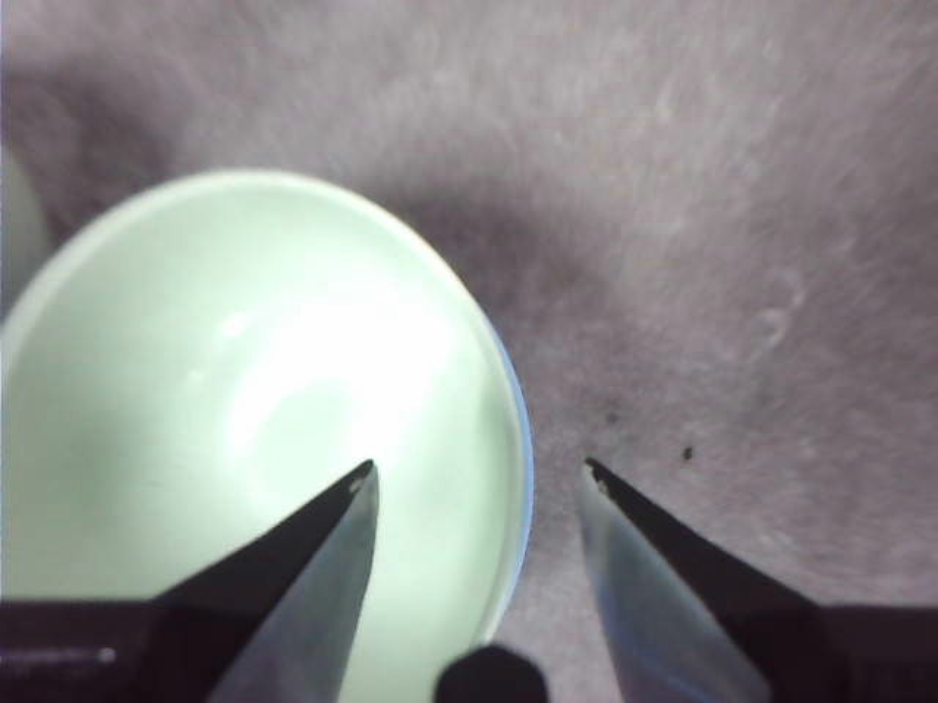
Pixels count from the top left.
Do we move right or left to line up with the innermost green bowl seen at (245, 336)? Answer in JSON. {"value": "left"}
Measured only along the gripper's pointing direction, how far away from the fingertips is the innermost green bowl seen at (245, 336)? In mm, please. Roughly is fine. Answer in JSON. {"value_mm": 79}
